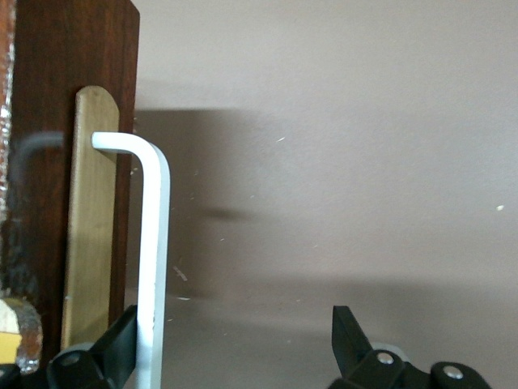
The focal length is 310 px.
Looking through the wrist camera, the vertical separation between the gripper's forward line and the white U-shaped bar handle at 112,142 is 3.5 inches up.
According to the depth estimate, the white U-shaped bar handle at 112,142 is 5.5 inches from the camera.
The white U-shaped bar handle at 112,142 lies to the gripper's left.
